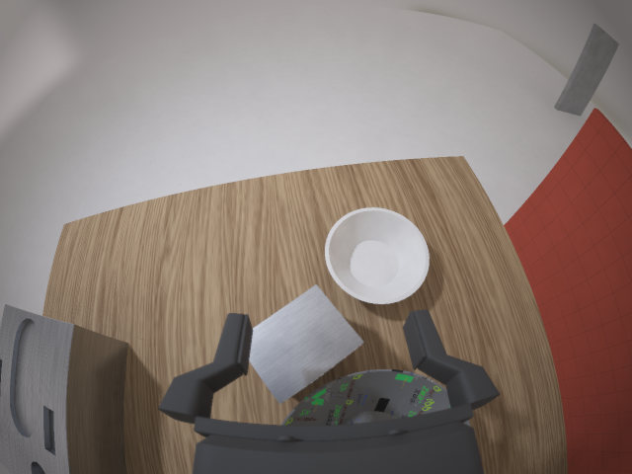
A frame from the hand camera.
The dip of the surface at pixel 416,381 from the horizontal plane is 51 deg.
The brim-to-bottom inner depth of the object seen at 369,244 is 0.9 inches.
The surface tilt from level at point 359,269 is 0 deg.
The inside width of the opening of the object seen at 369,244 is 3.2 inches.
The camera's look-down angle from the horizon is 60 deg.
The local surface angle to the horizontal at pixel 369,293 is 51 deg.
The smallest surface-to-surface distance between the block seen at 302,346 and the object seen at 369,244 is 0.7 inches.
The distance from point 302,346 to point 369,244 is 4.8 inches.
